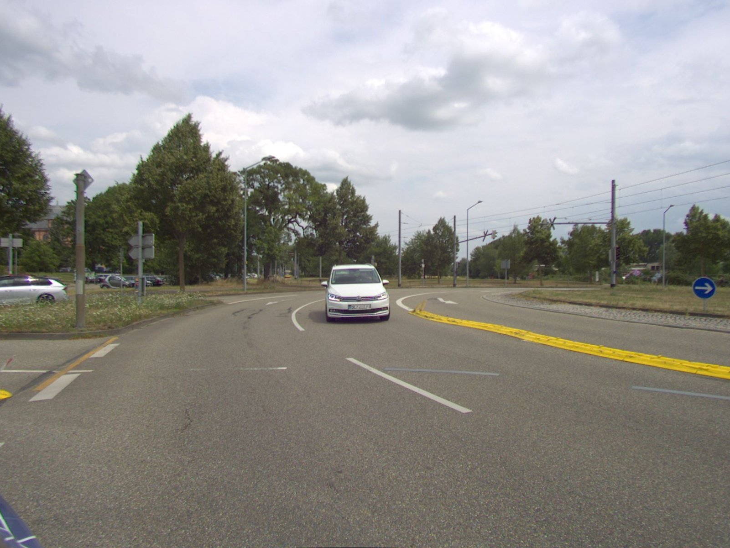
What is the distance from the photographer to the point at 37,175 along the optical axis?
27488 mm

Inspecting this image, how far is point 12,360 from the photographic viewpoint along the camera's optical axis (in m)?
8.21

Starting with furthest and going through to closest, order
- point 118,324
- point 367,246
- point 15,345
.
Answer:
1. point 367,246
2. point 118,324
3. point 15,345

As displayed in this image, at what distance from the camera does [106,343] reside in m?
10.5

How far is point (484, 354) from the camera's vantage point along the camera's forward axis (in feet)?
27.3

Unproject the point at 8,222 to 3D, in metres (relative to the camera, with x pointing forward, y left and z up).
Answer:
(26.88, 21.58, 3.06)

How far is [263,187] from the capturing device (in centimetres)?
4747

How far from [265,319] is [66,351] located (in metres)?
7.34

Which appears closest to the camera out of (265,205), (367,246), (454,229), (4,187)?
(4,187)

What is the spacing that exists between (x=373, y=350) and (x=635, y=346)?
199 inches

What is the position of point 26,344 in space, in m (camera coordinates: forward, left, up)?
(9.85, 7.49, -1.50)

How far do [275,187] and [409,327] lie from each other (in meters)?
41.4

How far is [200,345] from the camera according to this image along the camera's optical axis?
983 centimetres

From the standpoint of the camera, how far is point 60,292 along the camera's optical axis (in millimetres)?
20666

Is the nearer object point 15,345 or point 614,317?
point 15,345

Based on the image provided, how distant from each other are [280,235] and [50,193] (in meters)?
21.4

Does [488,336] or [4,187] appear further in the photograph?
[4,187]

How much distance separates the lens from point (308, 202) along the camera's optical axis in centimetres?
4695

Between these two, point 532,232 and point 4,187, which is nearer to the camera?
point 4,187

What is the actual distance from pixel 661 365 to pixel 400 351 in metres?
4.16

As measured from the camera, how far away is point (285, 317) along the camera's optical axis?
17066 mm

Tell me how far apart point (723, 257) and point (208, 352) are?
68814 mm

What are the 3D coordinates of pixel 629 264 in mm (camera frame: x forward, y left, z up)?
(62328, -35445, 1217)
